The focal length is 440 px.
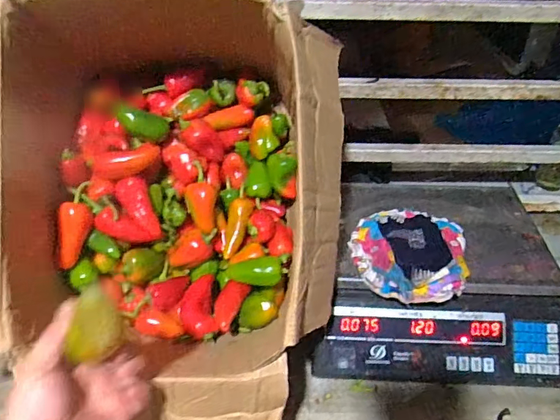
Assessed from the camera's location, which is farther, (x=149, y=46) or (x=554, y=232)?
(x=554, y=232)

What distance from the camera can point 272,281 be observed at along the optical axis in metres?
0.54

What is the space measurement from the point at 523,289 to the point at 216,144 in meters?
0.46

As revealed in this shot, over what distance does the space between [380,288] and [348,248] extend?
0.07 metres

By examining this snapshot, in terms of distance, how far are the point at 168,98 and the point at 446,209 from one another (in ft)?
1.52

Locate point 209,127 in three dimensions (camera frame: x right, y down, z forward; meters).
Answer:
(-0.097, -0.115, 0.616)

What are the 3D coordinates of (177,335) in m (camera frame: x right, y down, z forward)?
(-0.124, 0.153, 0.551)

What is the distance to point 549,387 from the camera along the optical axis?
57.0cm

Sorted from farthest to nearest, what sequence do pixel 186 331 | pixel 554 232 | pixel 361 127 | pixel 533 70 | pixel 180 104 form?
pixel 361 127
pixel 554 232
pixel 533 70
pixel 180 104
pixel 186 331

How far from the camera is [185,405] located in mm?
422

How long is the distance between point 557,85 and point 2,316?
826mm

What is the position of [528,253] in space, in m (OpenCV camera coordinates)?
(0.353, 0.062, 0.622)

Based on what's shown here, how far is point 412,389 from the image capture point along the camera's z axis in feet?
1.87

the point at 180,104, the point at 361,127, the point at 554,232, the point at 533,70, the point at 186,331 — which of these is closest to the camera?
the point at 186,331

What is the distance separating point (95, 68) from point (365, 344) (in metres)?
0.50

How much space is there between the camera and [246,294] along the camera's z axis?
1.797 feet

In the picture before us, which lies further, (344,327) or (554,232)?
(554,232)

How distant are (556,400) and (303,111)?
0.50m

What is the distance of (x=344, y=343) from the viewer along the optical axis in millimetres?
582

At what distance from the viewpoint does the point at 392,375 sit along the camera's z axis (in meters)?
0.57

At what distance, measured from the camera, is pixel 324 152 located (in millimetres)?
485

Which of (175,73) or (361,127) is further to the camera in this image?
(361,127)

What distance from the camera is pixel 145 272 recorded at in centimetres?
56.0
